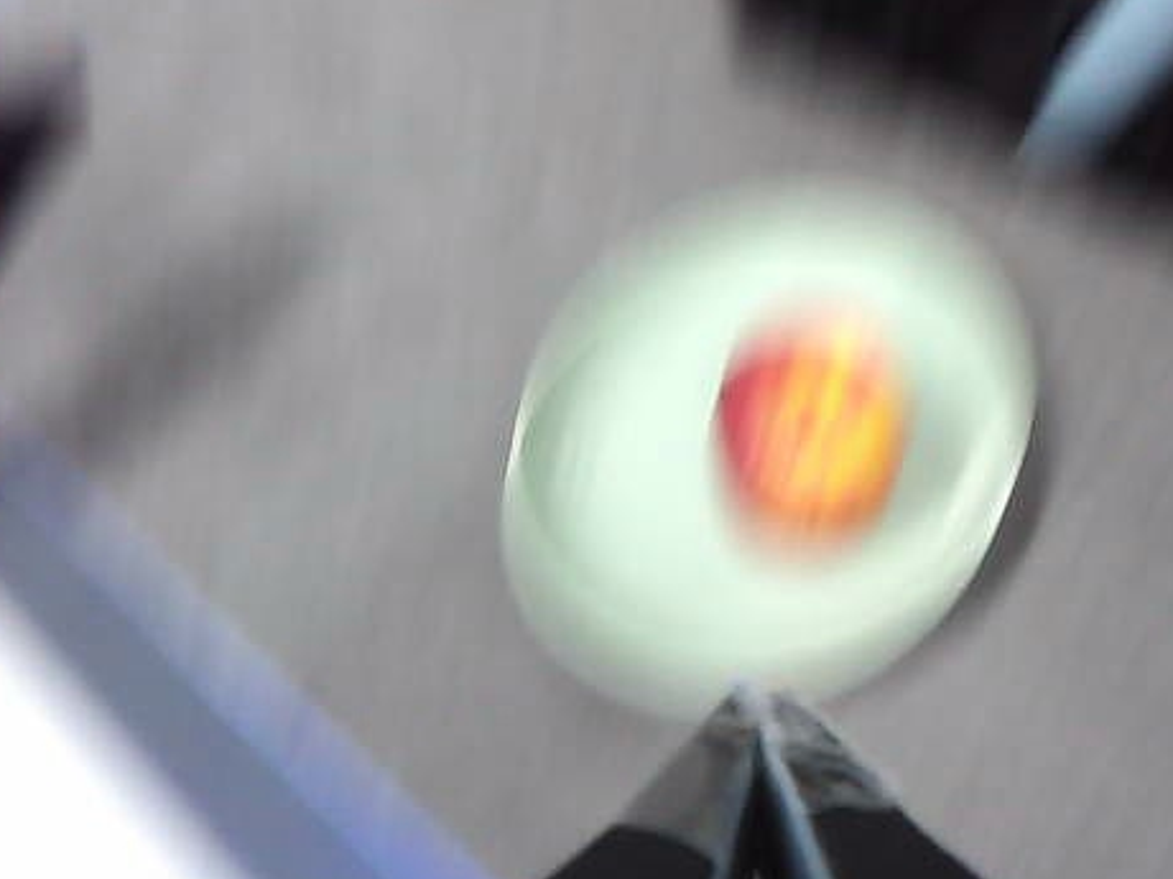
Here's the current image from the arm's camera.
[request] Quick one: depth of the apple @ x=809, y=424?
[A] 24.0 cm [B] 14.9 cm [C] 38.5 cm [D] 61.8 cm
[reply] C
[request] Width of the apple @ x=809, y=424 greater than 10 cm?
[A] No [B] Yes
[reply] A
